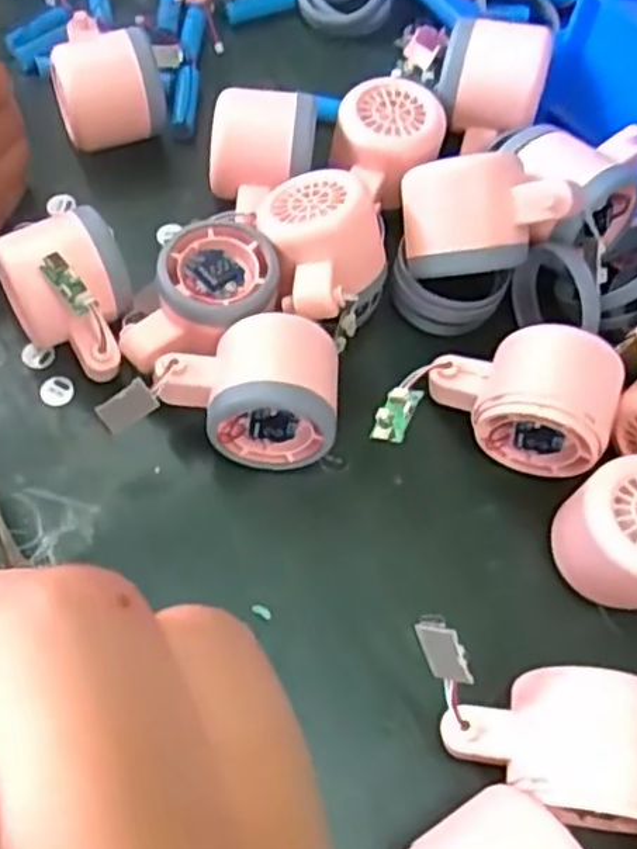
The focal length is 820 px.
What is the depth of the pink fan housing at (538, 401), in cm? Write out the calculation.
Edges: (427, 389), (623, 389)
Real span ≈ 9.2 cm
Span in pixels = 623 − 427 = 196 px
Distance = focal length × real span ÷ span in pixels = 820 × 9.2 ÷ 196 = 38.5 cm
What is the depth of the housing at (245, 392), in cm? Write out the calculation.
Edges: (153, 380), (338, 380)
Real span ≈ 8.7 cm
Span in pixels = 338 − 153 = 185 px
Distance = focal length × real span ÷ span in pixels = 820 × 8.7 ÷ 185 = 38.6 cm
